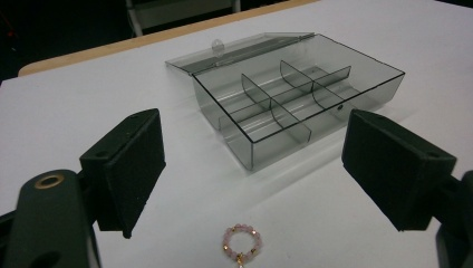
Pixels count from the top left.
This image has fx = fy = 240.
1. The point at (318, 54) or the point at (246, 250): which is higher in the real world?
The point at (318, 54).
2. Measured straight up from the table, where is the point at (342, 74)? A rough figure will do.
About 2 cm.
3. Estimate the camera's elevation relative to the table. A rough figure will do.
About 18 cm.
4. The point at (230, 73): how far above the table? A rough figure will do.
About 3 cm.
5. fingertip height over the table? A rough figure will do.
About 11 cm.
